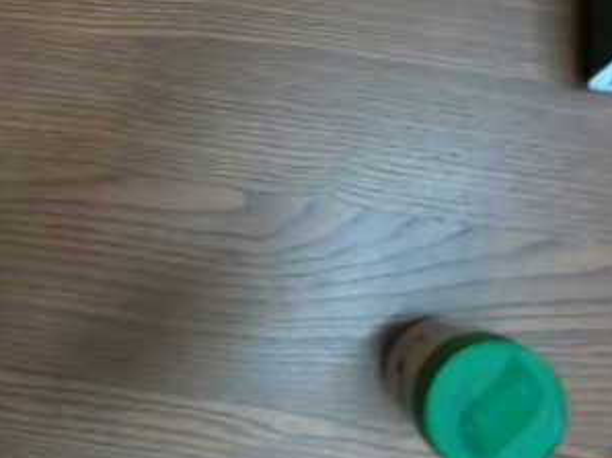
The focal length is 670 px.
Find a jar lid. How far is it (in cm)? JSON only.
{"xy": [493, 413], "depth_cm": 30.1}
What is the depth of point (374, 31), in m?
0.39
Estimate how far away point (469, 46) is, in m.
0.39
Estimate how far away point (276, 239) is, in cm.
38.8
